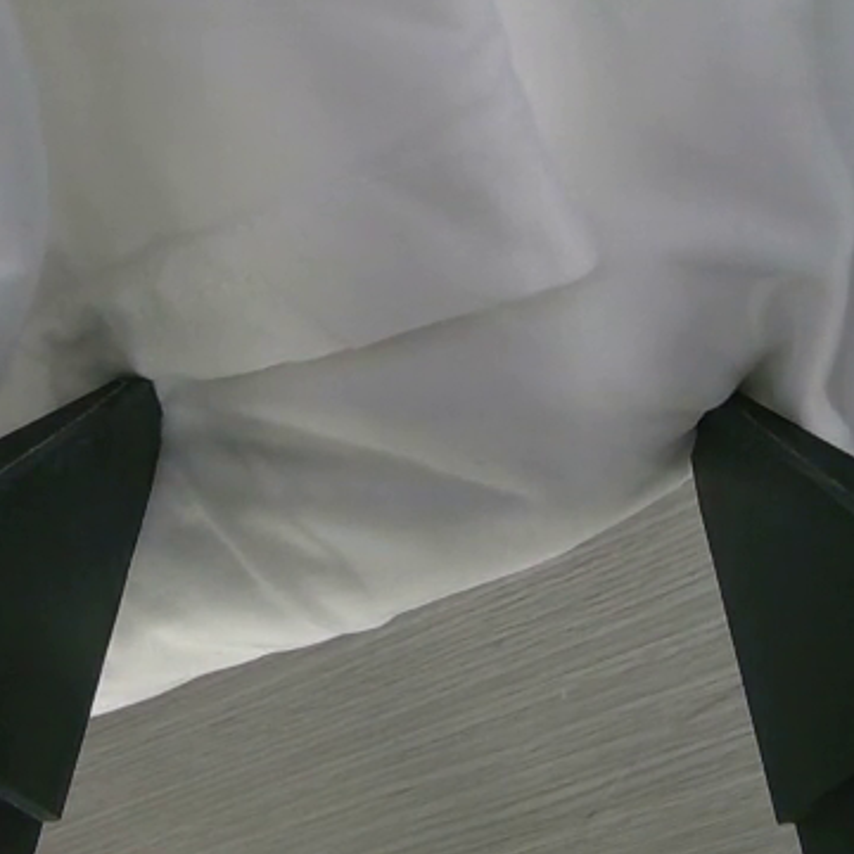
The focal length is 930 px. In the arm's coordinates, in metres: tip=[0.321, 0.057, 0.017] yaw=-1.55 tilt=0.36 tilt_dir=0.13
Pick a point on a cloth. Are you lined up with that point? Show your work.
Cloth: pixel (518, 93)
Spot straight below the gripper: (417, 407)
Error right in the image: about 0.014 m
Error up in the image: about 0.050 m
Image right, in the arm's axes = (cos(yaw), sin(yaw)) = (cos(-1.55), sin(-1.55)) = (0.021, -1.000)
Image up, in the arm's axes = (-sin(yaw), cos(yaw)) = (1.000, 0.021)
Move = error right * image right + error up * image up = 0.014 * (0.021, -1.000) + 0.050 * (1.000, 0.021) = (0.050, -0.013) m
Target = tip + move = (0.321, 0.057) + (0.050, -0.013) = (0.371, 0.044) m
Length of the move = sqrt(0.050^2 + (-0.013)^2) = 0.052 m
Lined up (within 0.02 m)? 0.052 >= 0.02, so no
